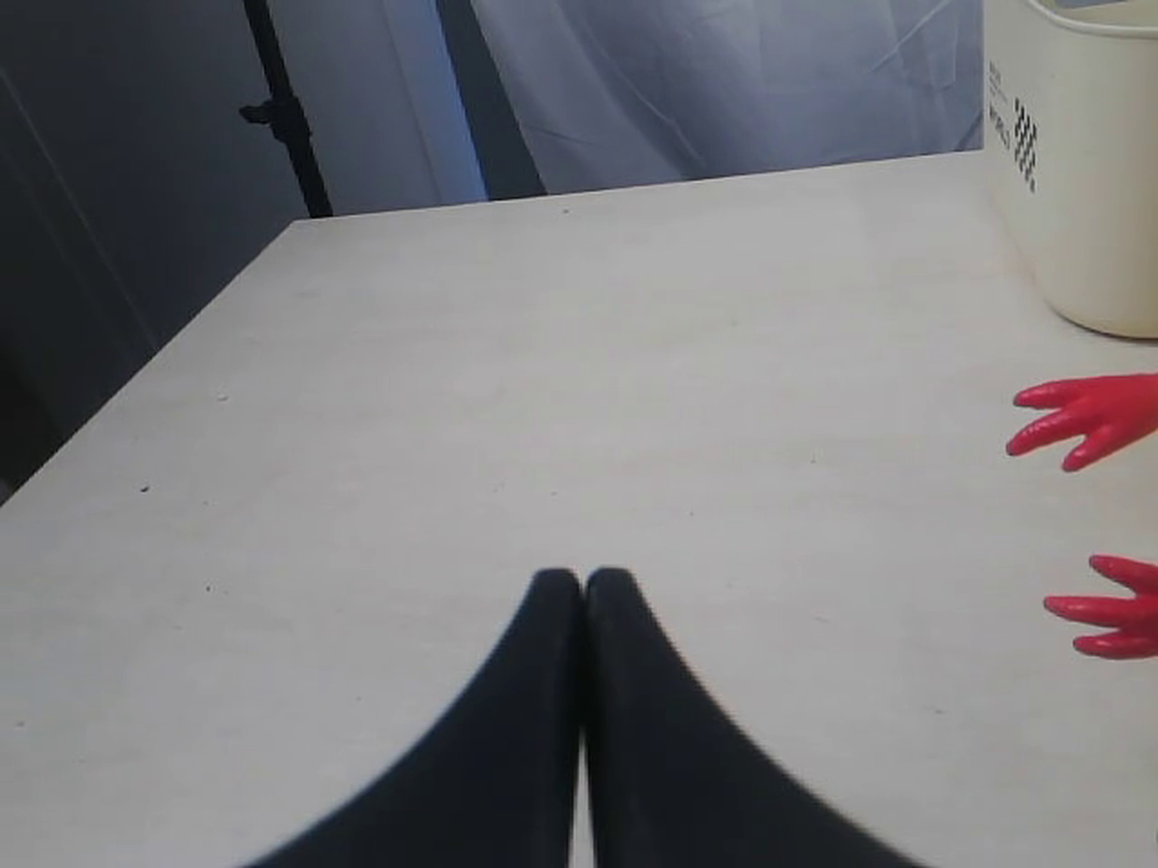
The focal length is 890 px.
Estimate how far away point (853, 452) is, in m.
0.39
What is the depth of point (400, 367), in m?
0.52
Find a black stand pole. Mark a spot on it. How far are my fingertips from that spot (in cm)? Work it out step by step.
Where the fingertips would meet: pixel (589, 630), depth ~ 12.0 cm
Black stand pole: pixel (283, 113), depth ~ 79.1 cm
Forward = object depth - fingertip depth = 79.1 - 12.0 = 67.1 cm
Right of the fingertips ~ -26.1 cm
Down from the fingertips ~ -27.9 cm
Distance = sqrt(forward**2 + right**2 + down**2) = sqrt(67.1**2 + (-26.1)**2 + (-27.9)**2) = 77.2 cm
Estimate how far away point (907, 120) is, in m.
0.77
